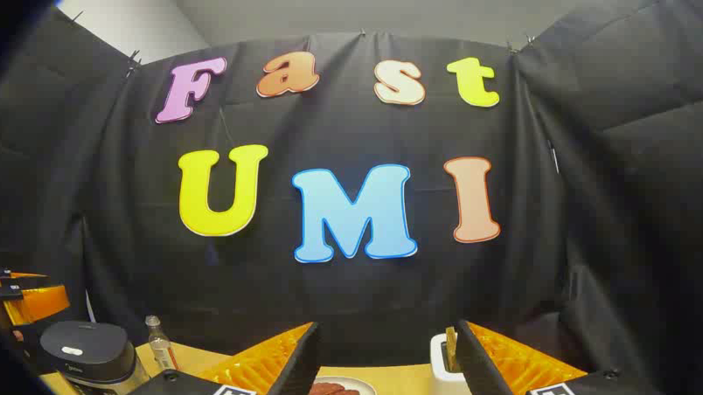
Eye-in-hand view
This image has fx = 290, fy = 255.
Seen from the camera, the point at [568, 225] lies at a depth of 29 inches.
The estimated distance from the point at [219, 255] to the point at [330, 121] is 24 inches.
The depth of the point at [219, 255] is 31 inches.
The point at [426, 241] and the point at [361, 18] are 75 inches apart.
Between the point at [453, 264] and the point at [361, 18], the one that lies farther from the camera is the point at [361, 18].
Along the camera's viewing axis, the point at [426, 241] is 31 inches out.
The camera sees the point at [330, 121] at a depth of 35 inches.
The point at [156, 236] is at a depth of 30 inches.
